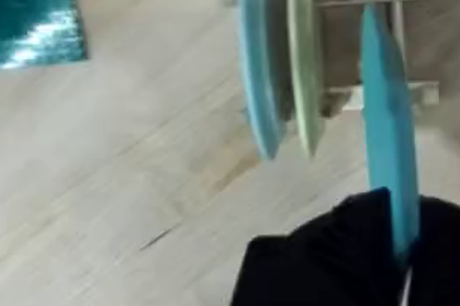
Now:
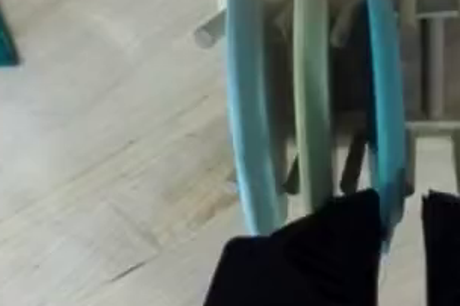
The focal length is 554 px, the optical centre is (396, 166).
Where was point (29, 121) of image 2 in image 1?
[91, 106]
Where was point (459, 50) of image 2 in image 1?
[417, 32]
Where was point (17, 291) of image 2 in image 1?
[64, 262]
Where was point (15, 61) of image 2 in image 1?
[87, 58]
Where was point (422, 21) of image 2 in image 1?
[386, 4]
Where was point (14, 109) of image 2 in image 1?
[80, 97]
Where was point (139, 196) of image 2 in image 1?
[171, 167]
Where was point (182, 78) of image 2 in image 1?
[209, 64]
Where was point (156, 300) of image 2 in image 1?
[180, 266]
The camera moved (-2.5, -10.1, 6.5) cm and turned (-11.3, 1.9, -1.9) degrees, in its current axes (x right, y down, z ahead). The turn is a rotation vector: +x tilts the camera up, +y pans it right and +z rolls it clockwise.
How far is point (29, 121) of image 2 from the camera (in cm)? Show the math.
Match in image 1: (91, 106)
Lens distortion: small
Corrected for the turn = (91, 106) rotated by (11.3, -1.9, 1.9) degrees = (56, -22)
Parallax in y = -22 − 121 = -143 px
Pixels from centre = -22 − 166 = -188 px
Depth = (focal length × move down − pixels from centre × move ahead) / parallax = (554 × (-10.1) − (-188) × 6.5) / (-143) = (-5595.4 − (-1222)) / (-143) = -4373.4 / (-143) = 30.6 cm
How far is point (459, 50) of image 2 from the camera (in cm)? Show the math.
Match in image 1: (417, 32)
Lens distortion: small
Corrected for the turn = (417, 32) rotated by (11.3, -1.9, 1.9) degrees = (406, -90)
Parallax in y = -90 − 50 = -140 px
Pixels from centre = -90 − 166 = -256 px
Depth = (focal length × move down − pixels from centre × move ahead) / parallax = (554 × (-10.1) − (-256) × 6.5) / (-140) = (-5595.4 − (-1664)) / (-140) = -3931.4 / (-140) = 28.1 cm
